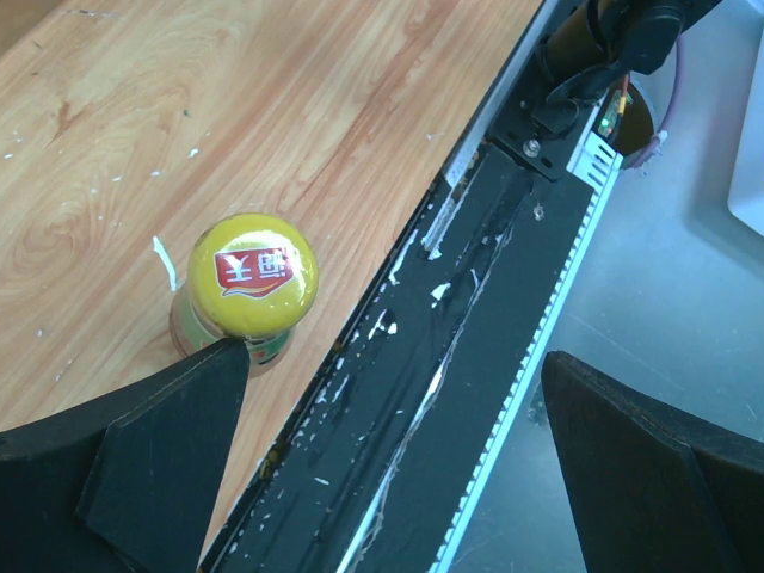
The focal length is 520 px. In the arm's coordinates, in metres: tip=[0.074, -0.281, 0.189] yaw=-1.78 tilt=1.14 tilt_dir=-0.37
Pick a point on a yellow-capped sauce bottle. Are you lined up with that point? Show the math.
Yellow-capped sauce bottle: pixel (246, 293)
Spot straight below the gripper: (294, 385)
Error right in the picture: about -0.043 m
Error up in the picture: about 0.012 m
Picture right, in the arm's axes = (cos(yaw), sin(yaw)) = (cos(-1.78), sin(-1.78)) = (-0.208, -0.978)
Picture up, in the arm's axes = (-sin(yaw), cos(yaw)) = (0.978, -0.208)
Move = error right * picture right + error up * picture up = -0.043 * (-0.208, -0.978) + 0.012 * (0.978, -0.208) = (0.021, 0.040) m
Goal = tip + move = (0.074, -0.281) + (0.021, 0.040) = (0.095, -0.241) m
Length of the move = sqrt(0.021^2 + 0.040^2) = 0.045 m
Lined up (within 0.02 m)? 0.045 >= 0.02, so no
